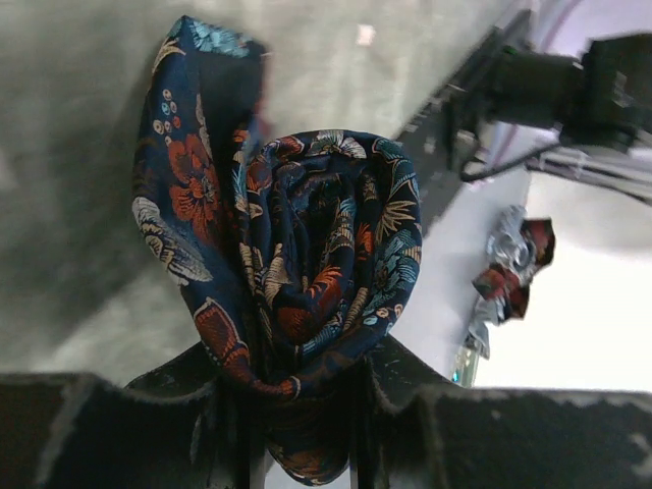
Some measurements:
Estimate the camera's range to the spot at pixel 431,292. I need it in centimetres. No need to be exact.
47 centimetres
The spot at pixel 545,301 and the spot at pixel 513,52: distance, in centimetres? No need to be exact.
77 centimetres
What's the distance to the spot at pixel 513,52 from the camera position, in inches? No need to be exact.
15 inches
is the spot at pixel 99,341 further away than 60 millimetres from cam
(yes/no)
yes
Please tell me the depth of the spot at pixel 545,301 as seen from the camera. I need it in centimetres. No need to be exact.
101 centimetres
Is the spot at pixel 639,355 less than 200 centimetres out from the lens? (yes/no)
yes
